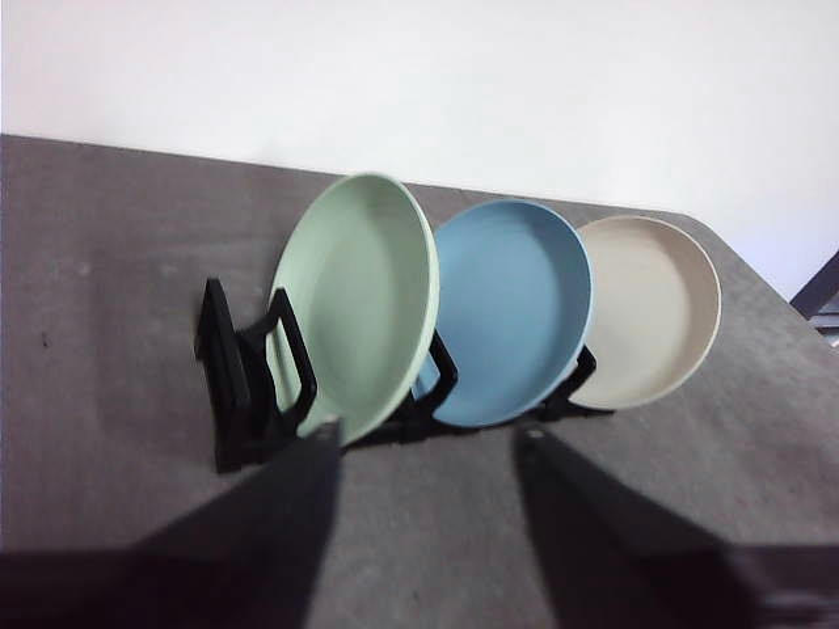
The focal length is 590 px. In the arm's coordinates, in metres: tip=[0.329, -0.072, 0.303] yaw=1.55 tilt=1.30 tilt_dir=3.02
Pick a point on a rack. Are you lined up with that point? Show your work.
Rack: at (243, 380)
Spot straight below the gripper: below the image
Offset right in the image ≈ -0.059 m
Offset up in the image ≈ 0.202 m
Image right, in the arm's axes = (cos(yaw), sin(yaw)) = (cos(1.55), sin(1.55)) = (0.021, 1.000)
Image up, in the arm's axes = (-sin(yaw), cos(yaw)) = (-1.000, 0.021)
Move = offset right × image right + offset up × image up = -0.059 × (0.021, 1.000) + 0.202 × (-1.000, 0.021) = (-0.203, -0.055) m
New position = tip + move = (0.329, -0.072) + (-0.203, -0.055) = (0.126, -0.127) m
Length of the move = √((-0.203)² + (-0.055)²) = 0.210 m
Lined up (within 0.02 m)? 0.210 ≥ 0.02, so no
